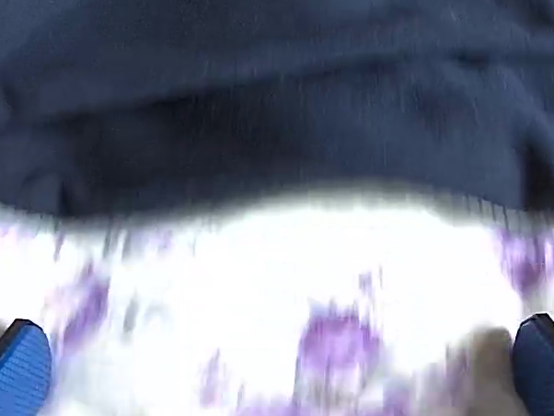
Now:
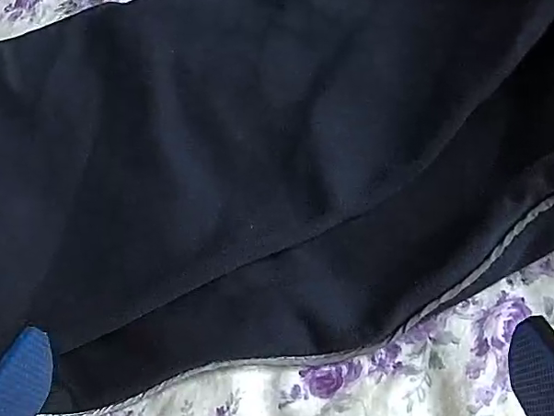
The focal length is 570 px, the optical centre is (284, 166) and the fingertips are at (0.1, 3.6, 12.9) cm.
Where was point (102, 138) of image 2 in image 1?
out of view
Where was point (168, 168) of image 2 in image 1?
out of view
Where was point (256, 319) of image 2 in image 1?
[456, 129]
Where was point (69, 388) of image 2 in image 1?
[62, 176]
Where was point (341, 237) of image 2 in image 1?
[553, 75]
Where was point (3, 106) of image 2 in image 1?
out of view
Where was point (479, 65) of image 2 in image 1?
out of view
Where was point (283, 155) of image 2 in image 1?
out of view
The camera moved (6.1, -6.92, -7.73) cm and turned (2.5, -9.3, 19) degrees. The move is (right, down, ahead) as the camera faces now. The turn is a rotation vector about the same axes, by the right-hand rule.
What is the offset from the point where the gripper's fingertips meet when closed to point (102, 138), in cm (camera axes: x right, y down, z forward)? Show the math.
Same point in image 1: out of view, so can't triangulate
Depth by eye ~ 26.8 cm
Right of the camera ~ -8.9 cm
Down from the camera ~ -1.4 cm
Offset = (right, down, depth) - fingertips = (-8.9, -1.4, 26.8) - (0.1, 3.6, 12.9) = (-9.0, -5.0, 13.9) cm
If I closed now, would that point be between the fingertips? no
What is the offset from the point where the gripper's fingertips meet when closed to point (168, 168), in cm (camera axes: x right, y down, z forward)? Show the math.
Same point in image 1: out of view, so can't triangulate
Depth by eye ~ 23.7 cm
Right of the camera = (x - centre x) * depth / focal length = (168 - 284) * 23.7 / 570 = -4.8 cm
Down from the camera = (y - centre y) * depth / focal length = (168 - 166) * 23.7 / 570 = 0.1 cm
Offset = (right, down, depth) - fingertips = (-4.8, 0.1, 23.7) - (0.1, 3.6, 12.9) = (-4.9, -3.5, 10.8) cm
If I closed now, would that point be between the fingertips? no
